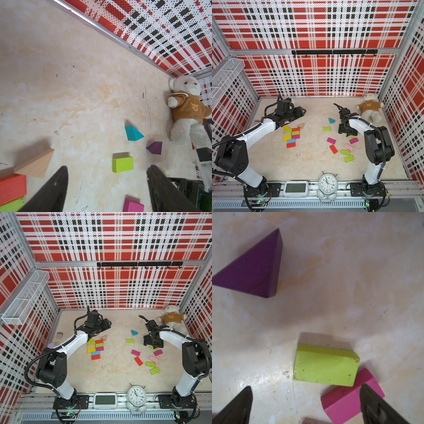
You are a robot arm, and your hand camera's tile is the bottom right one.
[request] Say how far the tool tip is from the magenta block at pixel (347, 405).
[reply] ~0.066 metres
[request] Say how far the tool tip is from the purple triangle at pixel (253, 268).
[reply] ~0.092 metres
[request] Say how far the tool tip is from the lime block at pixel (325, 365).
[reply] ~0.035 metres
